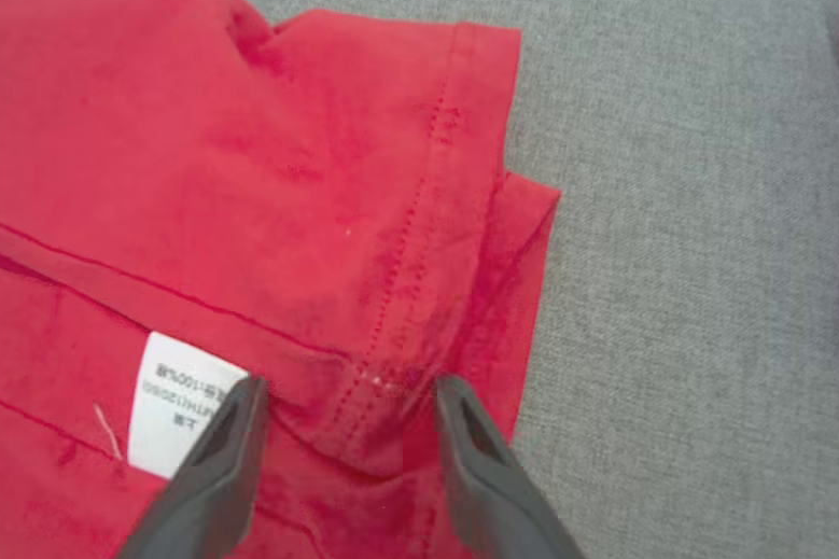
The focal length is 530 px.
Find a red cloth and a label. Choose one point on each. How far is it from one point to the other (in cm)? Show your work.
Red cloth: at (30, 163), depth ≈ 12.5 cm
Label: at (189, 378), depth ≈ 11.0 cm
Gap across the image ≈ 6.6 cm
Depth gap = 12.5 − 11.0 = 1.5 cm
Straight-line distance = √(gap across the image² + depth gap²) = √(6.6² + 1.5²) = 6.8 cm
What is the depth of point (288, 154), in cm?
11.8
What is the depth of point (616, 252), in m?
0.128
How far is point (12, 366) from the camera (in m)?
0.119
